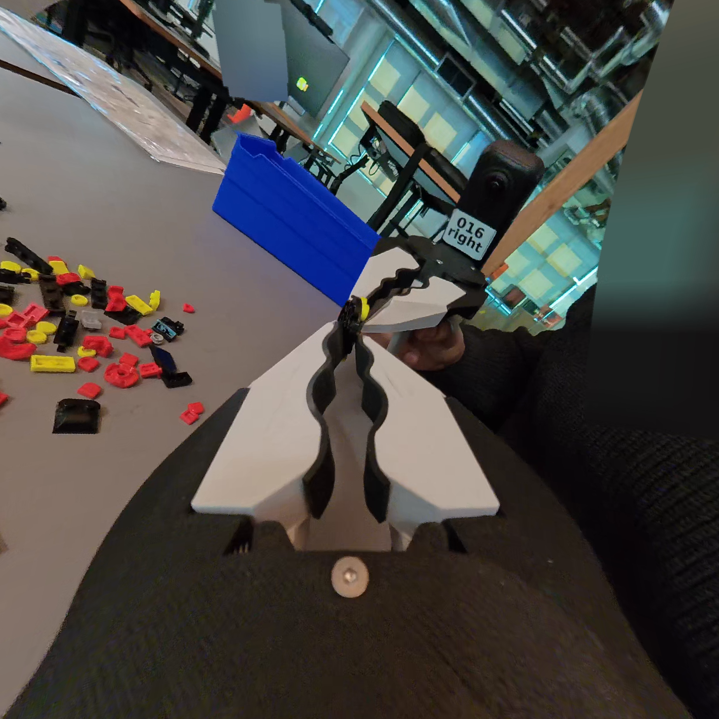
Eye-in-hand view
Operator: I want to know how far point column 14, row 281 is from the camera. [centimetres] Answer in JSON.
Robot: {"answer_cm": 18}
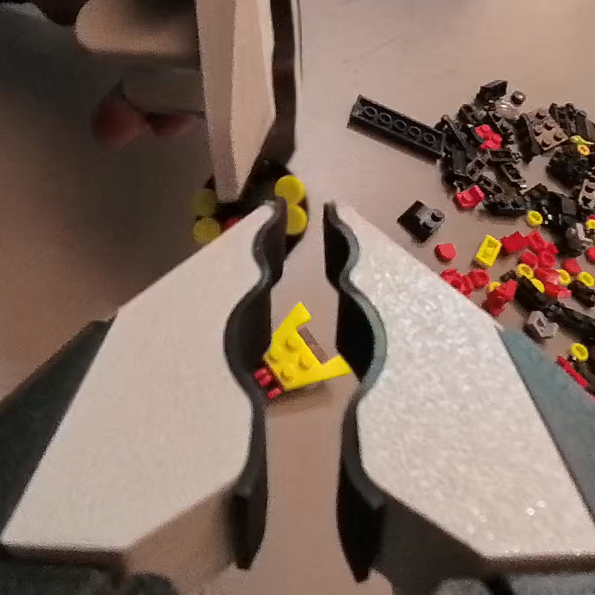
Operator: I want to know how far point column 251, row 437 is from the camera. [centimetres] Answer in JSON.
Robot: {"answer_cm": 8}
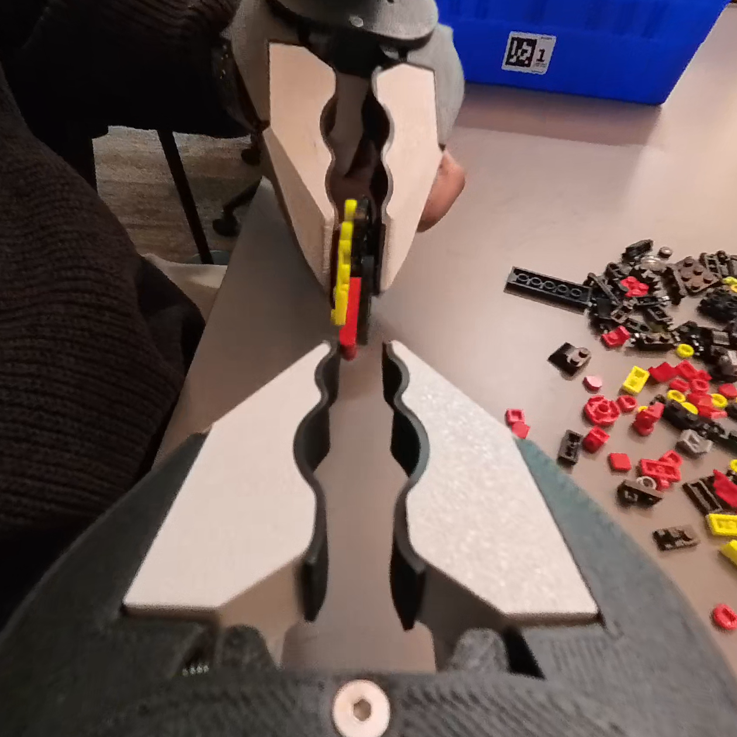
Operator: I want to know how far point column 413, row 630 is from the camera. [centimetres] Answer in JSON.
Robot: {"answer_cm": 17}
